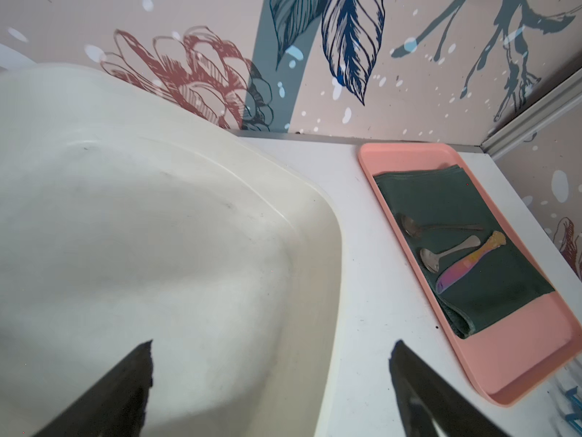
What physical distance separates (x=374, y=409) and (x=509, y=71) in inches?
24.93

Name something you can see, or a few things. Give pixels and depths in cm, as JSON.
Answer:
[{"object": "green cloth", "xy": [436, 195], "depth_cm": 46.0}, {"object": "storage box", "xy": [115, 181], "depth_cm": 26.8}]

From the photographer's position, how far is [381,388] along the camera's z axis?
27.3cm

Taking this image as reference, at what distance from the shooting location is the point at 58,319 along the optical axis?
0.647 ft

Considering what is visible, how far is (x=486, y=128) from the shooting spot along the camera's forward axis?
2.133ft

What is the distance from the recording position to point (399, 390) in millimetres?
93

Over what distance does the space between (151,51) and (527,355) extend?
0.625 meters

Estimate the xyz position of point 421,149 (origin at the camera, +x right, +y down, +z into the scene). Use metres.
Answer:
(0.264, -0.134, 0.523)

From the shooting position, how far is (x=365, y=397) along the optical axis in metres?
0.263

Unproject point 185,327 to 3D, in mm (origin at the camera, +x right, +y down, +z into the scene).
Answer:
(-102, 98, 229)

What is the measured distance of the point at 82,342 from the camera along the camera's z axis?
0.197 m

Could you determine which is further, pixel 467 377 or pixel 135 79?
pixel 467 377

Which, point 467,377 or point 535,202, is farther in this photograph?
point 535,202

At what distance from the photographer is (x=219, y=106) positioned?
1.195ft

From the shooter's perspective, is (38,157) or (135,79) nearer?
(38,157)

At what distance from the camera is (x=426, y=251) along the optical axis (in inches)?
14.80

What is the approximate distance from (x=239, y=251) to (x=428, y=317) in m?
0.261

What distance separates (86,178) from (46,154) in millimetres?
52
